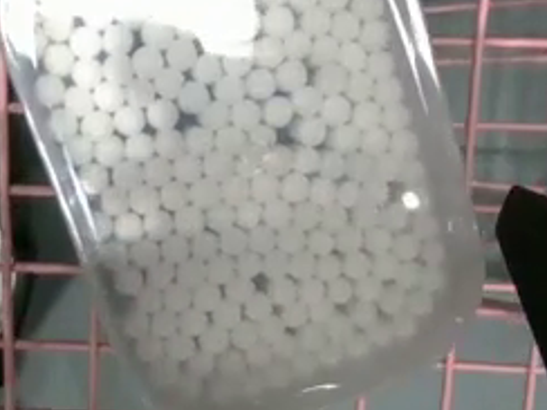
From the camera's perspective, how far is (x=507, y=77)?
2.668 feet

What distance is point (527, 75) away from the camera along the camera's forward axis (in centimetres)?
81.4

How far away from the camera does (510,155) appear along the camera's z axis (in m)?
0.823

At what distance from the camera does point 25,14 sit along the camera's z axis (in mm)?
119

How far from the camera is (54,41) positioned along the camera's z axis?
12.0 centimetres

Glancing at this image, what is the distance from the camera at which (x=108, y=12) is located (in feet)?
0.393
